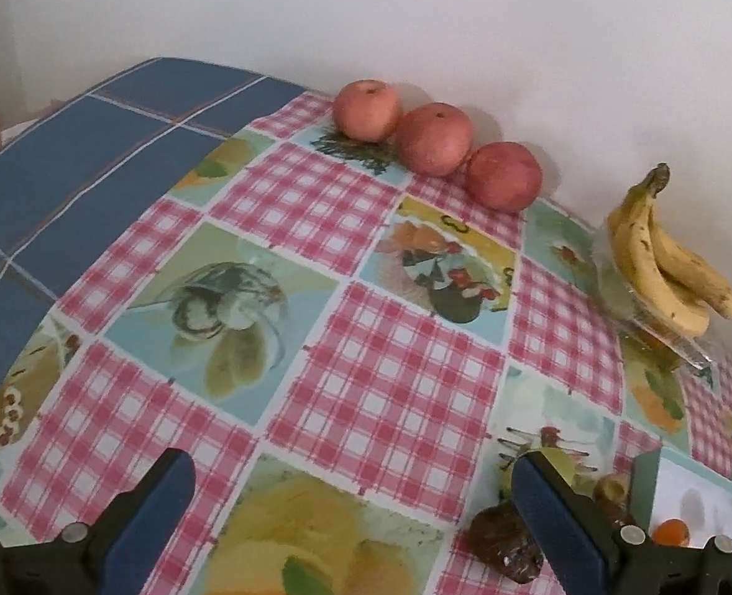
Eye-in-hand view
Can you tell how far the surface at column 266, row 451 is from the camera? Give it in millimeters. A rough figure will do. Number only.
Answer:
185
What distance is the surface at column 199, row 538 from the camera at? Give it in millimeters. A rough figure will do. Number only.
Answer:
149
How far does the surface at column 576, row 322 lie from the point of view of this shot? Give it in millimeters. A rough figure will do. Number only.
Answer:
302
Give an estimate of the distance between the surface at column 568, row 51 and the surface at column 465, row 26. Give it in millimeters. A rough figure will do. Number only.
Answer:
113
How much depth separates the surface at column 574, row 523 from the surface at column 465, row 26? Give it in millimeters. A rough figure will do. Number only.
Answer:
264
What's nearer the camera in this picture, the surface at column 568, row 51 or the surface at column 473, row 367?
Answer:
surface at column 473, row 367
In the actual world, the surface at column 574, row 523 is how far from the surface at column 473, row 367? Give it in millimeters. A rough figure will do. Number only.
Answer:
185
